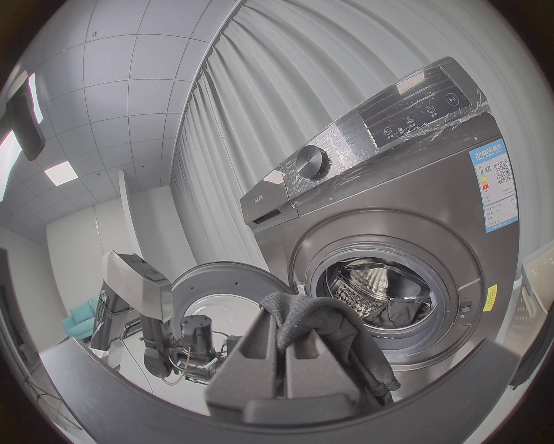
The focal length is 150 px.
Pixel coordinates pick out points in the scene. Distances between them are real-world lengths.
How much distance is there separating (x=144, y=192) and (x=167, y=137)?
2.00 meters

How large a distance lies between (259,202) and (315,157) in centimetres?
20.3

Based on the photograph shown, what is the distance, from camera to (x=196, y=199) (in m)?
2.21

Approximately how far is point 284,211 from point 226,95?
1.47 m

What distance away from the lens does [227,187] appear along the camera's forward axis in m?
1.44

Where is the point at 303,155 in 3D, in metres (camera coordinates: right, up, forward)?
(0.047, 0.120, 0.254)

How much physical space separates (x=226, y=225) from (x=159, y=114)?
213.3 cm

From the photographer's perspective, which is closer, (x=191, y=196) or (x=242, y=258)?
(x=242, y=258)

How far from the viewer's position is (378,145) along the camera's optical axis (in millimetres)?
169

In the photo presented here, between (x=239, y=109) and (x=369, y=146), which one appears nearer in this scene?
(x=369, y=146)

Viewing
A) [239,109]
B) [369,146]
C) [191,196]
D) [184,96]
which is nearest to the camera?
[369,146]

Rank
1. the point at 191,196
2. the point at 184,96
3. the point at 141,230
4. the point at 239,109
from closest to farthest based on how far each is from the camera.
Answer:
the point at 239,109 < the point at 184,96 < the point at 191,196 < the point at 141,230

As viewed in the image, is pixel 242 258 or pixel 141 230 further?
pixel 141 230

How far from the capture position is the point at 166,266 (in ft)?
10.24

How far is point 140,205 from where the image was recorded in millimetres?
3075

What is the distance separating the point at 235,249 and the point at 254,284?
136.7 cm

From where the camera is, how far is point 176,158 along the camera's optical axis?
8.907 feet

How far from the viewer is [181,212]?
11.109 ft

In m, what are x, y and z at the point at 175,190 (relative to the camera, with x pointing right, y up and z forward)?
(-2.595, 0.812, 3.348)

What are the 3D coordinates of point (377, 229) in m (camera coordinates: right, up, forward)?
(0.167, -0.013, 0.221)

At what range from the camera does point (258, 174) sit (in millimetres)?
1126

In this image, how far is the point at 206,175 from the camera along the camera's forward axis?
1732 millimetres

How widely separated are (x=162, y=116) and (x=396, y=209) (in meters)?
3.02
